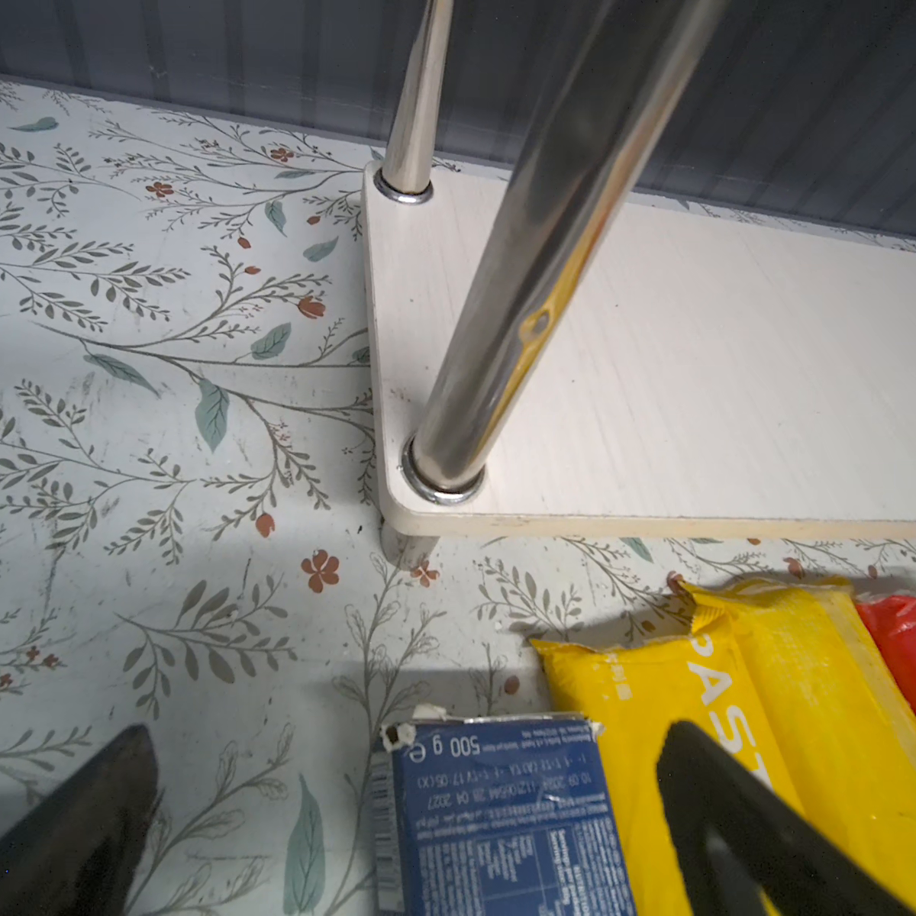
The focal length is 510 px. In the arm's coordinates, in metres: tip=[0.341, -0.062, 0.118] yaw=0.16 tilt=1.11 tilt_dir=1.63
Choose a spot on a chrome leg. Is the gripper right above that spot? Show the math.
Chrome leg: pixel (592, 138)
Spot straight below the gripper: (346, 798)
Offset right in the picture ~ 0.018 m
Offset up in the picture ~ 0.077 m
Picture right, in the arm's axes = (cos(yaw), sin(yaw)) = (cos(0.16), sin(0.16)) = (0.987, 0.159)
Picture up, in the arm's axes = (-sin(yaw), cos(yaw)) = (-0.159, 0.987)
Move = offset right * picture right + offset up * picture up = 0.018 * (0.987, 0.159) + 0.077 * (-0.159, 0.987) = (0.006, 0.079) m
New position = tip + move = (0.341, -0.062) + (0.006, 0.079) = (0.347, 0.017) m
Length of the move = sqrt(0.006**2 + 0.079**2) = 0.079 m
Lined up (within 0.02 m)? 0.079 >= 0.02, so no
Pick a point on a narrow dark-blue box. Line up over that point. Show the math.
Narrow dark-blue box: pixel (491, 799)
Spot straight below the gripper: (346, 798)
Offset right in the picture ~ 0.040 m
Offset up in the picture ~ -0.001 m
Picture right, in the arm's axes = (cos(yaw), sin(yaw)) = (cos(0.16), sin(0.16)) = (0.987, 0.159)
Picture up, in the arm's axes = (-sin(yaw), cos(yaw)) = (-0.159, 0.987)
Move = offset right * picture right + offset up * picture up = 0.040 * (0.987, 0.159) + (-0.001) * (-0.159, 0.987) = (0.040, 0.005) m
New position = tip + move = (0.341, -0.062) + (0.040, 0.005) = (0.381, -0.057) m
Length of the move = sqrt(0.040**2 + 0.005**2) = 0.040 m
Lined up before moving (within 0.02 m)? 0.040 >= 0.02, so no
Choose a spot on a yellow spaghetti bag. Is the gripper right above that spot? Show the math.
Yellow spaghetti bag: pixel (877, 790)
Spot straight below the gripper: (346, 798)
Offset right in the picture ~ 0.193 m
Offset up in the picture ~ 0.003 m
Picture right, in the arm's axes = (cos(yaw), sin(yaw)) = (cos(0.16), sin(0.16)) = (0.987, 0.159)
Picture up, in the arm's axes = (-sin(yaw), cos(yaw)) = (-0.159, 0.987)
Move = offset right * picture right + offset up * picture up = 0.193 * (0.987, 0.159) + 0.003 * (-0.159, 0.987) = (0.190, 0.034) m
New position = tip + move = (0.341, -0.062) + (0.190, 0.034) = (0.531, -0.028) m
Length of the move = sqrt(0.190**2 + 0.034**2) = 0.193 m
Lined up (within 0.02 m)? 0.193 >= 0.02, so no
